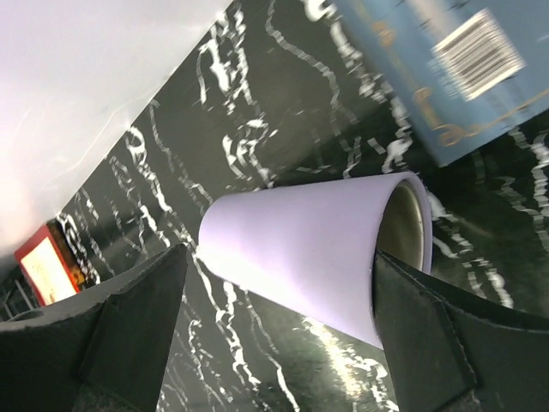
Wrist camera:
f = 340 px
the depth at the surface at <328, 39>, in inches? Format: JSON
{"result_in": 8}

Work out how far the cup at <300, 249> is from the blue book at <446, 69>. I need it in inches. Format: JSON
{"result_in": 4}

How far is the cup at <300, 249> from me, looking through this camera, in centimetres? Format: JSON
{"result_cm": 15}

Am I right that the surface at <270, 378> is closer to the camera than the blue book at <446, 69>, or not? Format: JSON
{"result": false}

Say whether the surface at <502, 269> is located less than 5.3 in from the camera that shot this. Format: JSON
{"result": false}

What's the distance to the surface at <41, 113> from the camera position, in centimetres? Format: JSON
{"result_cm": 25}

